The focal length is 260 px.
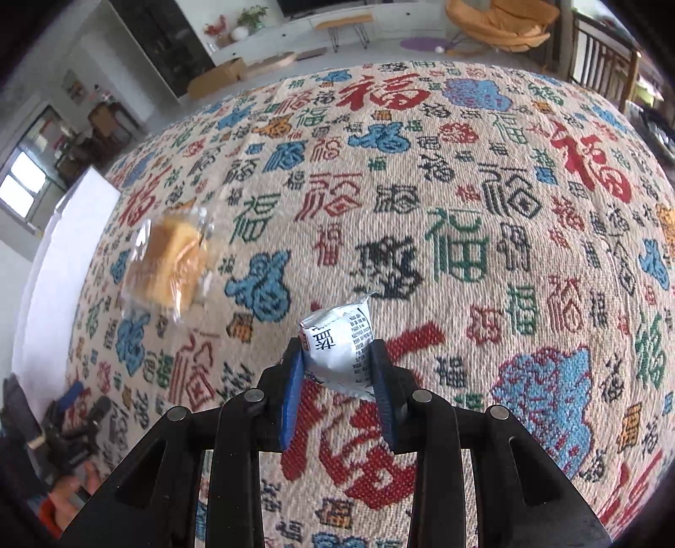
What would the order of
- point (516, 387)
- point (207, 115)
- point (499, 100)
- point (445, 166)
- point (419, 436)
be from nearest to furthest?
point (419, 436)
point (516, 387)
point (445, 166)
point (499, 100)
point (207, 115)

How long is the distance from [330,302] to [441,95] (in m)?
0.279

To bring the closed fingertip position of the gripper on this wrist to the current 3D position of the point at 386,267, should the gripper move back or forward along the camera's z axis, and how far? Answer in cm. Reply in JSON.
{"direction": "forward", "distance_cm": 4.0}

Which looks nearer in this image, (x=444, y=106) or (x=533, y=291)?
(x=533, y=291)

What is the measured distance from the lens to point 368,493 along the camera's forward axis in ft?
0.371

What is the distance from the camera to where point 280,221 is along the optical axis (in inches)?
8.04

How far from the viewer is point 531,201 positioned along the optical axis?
0.515ft

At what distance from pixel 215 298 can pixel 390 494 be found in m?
0.190

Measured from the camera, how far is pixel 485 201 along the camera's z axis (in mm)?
169

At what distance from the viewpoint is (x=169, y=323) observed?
20.3cm

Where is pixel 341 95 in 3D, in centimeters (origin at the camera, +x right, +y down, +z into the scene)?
(1.0, -24.3, 28.2)

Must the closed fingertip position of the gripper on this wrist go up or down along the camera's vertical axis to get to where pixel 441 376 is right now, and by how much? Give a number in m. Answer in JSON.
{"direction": "down", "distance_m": 0.019}

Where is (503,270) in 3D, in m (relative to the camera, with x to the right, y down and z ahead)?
(0.110, -0.005, 0.144)

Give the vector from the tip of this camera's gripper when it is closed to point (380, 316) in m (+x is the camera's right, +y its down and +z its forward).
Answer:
(0.027, -0.014, 0.027)

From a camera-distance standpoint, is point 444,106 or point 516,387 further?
point 444,106

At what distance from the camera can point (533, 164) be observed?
0.168 m

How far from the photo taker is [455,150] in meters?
0.195

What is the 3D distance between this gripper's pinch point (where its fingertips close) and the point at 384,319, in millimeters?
41

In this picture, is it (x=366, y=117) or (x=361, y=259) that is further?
(x=366, y=117)

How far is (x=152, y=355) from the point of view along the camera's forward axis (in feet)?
0.637

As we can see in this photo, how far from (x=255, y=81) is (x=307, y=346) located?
8.511 ft

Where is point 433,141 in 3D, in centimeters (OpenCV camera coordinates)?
(9.3, -12.9, 20.7)

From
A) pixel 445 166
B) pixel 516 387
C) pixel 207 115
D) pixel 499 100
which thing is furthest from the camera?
pixel 207 115

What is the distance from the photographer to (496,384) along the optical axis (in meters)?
0.121

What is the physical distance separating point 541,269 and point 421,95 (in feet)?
0.799

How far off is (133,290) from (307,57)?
8.538ft

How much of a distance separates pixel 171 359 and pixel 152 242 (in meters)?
0.100
